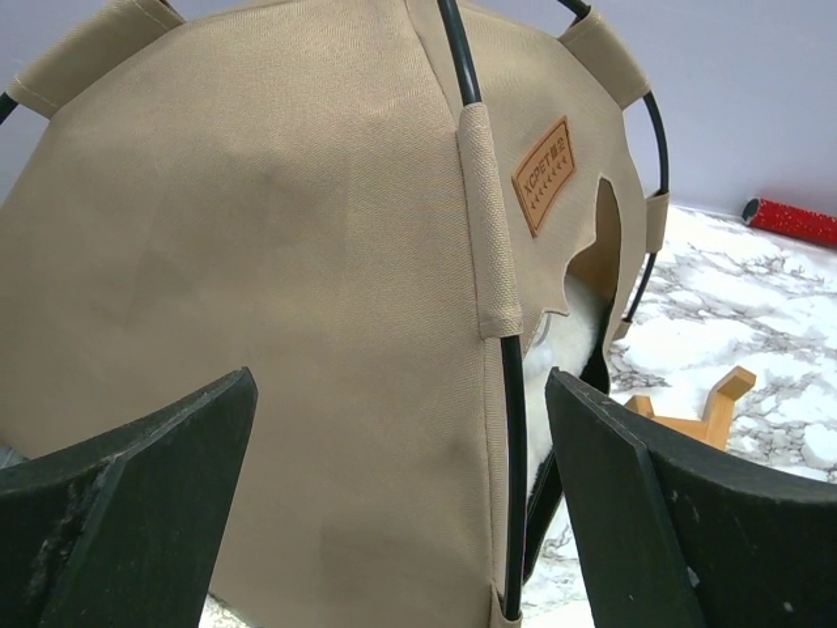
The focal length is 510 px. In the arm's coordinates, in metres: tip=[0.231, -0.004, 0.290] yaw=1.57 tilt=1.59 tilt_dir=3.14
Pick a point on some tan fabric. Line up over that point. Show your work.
Tan fabric: pixel (591, 39)
Going straight down, the gripper lands at: (372, 497)
Gap right in the picture ~ 0.089 m
Gap up in the picture ~ 0.194 m
Picture right, in the arm's axes = (cos(yaw), sin(yaw)) = (cos(1.57), sin(1.57)) = (0.001, 1.000)
Picture up, in the arm's axes = (-sin(yaw), cos(yaw)) = (-1.000, 0.001)
Move = gap right * picture right + gap up * picture up = 0.089 * (0.001, 1.000) + 0.194 * (-1.000, 0.001) = (-0.194, 0.089) m
Goal = tip + move = (0.231, -0.004) + (-0.194, 0.089) = (0.037, 0.085) m
Length of the move = sqrt((-0.194)**2 + 0.089**2) = 0.213 m
Lined up before the move (within 0.02 m)? 0.213 >= 0.02, so no
